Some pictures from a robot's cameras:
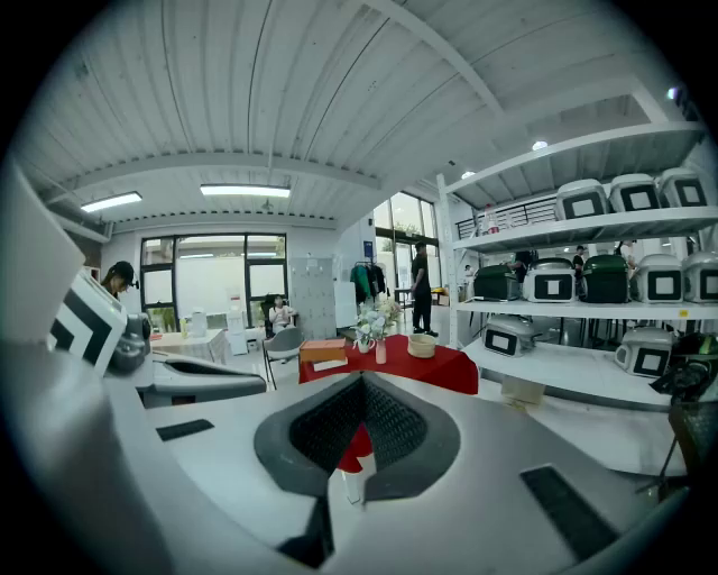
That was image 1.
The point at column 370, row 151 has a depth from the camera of 1.84 m.
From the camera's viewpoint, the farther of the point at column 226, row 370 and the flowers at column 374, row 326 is the flowers at column 374, row 326.
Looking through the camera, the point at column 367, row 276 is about 4.24 m away.
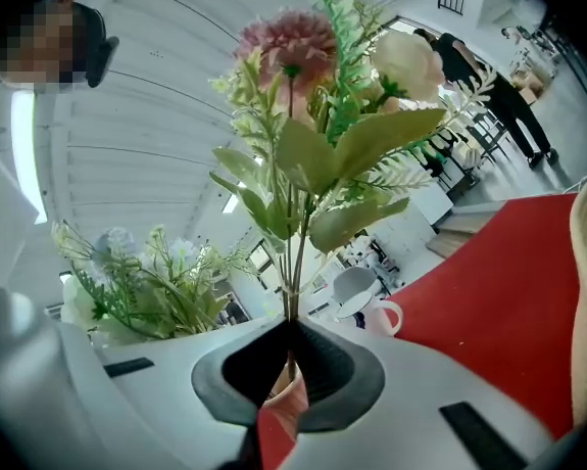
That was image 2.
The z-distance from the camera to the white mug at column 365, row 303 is 0.22 m.
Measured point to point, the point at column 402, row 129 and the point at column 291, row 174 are 0.08 m apart.
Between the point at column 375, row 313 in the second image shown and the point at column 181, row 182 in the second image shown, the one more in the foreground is the point at column 375, row 313 in the second image shown.
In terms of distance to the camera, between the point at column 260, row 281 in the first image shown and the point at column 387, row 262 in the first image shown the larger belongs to the point at column 387, row 262 in the first image shown.
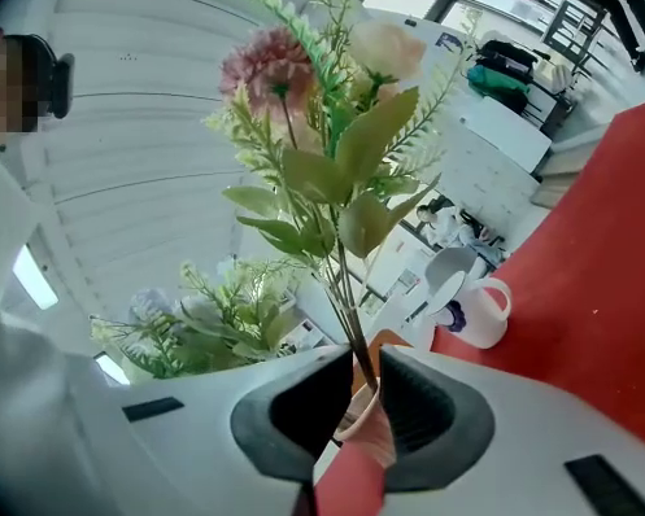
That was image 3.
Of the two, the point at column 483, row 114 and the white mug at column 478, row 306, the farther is the point at column 483, row 114.
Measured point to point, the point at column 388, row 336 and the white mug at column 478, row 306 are 0.17 m apart.
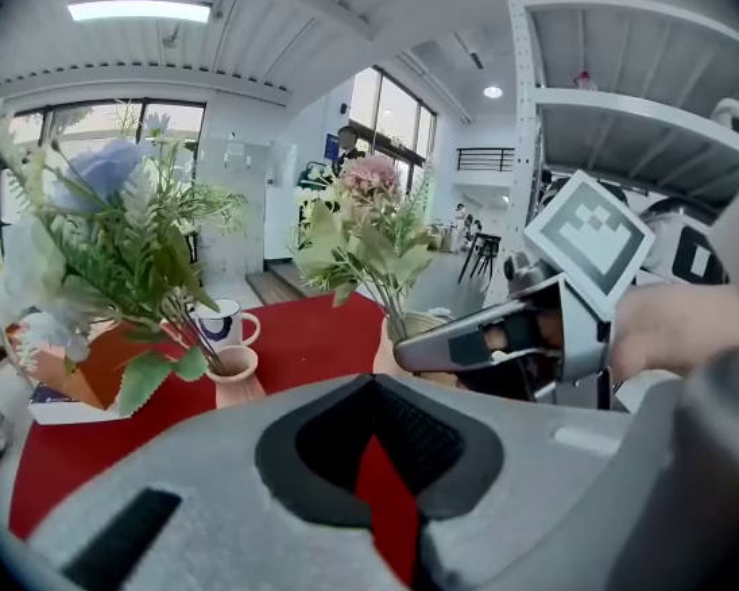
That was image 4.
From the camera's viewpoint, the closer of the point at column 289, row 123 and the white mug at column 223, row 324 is the white mug at column 223, row 324.
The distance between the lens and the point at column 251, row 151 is 2.05 m.
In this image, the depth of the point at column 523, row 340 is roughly 0.11 m.
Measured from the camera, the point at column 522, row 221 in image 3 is 1.63 m away.
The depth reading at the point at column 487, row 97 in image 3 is 1.43 m.
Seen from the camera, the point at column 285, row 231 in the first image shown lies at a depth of 3.64 m.
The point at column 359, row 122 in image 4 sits 3.47 m from the camera.
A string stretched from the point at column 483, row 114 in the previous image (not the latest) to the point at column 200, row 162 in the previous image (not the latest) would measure 3.25 m.
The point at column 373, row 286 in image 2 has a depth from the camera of 1.32 m.
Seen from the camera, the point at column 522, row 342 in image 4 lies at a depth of 0.11 m.
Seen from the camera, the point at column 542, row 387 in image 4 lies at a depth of 0.11 m.
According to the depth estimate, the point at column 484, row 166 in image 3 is 1.77 m from the camera.
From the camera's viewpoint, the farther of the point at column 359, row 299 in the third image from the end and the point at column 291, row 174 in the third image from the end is the point at column 359, row 299 in the third image from the end.
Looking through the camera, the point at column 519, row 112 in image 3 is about 1.34 m away.
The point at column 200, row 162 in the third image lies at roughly 1.72 m from the camera.
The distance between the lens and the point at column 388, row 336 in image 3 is 0.32 m.
